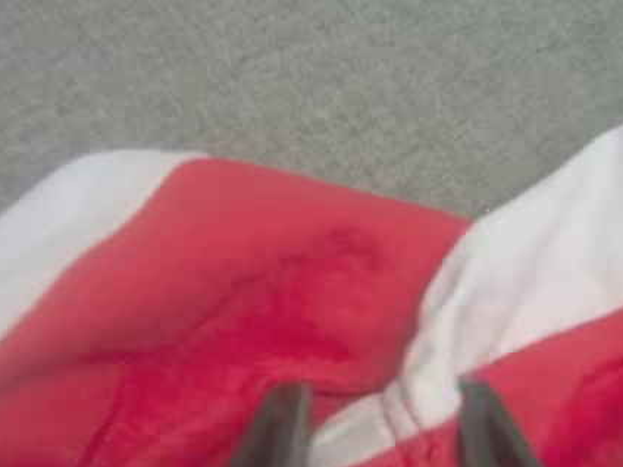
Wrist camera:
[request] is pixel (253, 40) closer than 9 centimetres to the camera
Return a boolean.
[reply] False
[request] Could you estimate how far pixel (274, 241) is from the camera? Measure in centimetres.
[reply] Roughly 12.2 centimetres.
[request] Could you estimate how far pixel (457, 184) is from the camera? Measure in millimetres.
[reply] Pixel (457, 184) sits about 145 millimetres away.
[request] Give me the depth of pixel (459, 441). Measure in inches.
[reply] Roughly 3.8 inches from the viewpoint.
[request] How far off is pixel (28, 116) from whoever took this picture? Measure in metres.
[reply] The camera is 0.134 metres from pixel (28, 116).
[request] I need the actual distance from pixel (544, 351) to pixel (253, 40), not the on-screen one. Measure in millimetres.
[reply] Around 83 millimetres, point to point.
